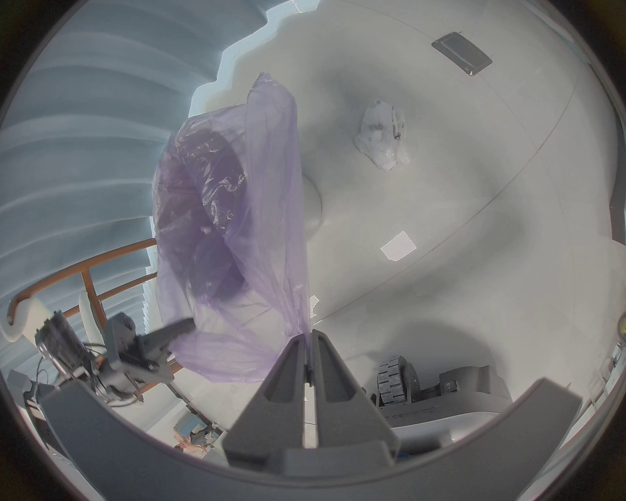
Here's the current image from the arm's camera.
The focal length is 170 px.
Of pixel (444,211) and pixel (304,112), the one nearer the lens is pixel (444,211).
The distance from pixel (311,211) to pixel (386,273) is 209 mm.
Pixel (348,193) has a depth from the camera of 328 mm.
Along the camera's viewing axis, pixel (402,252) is 316 mm out.
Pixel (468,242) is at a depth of 259 mm.
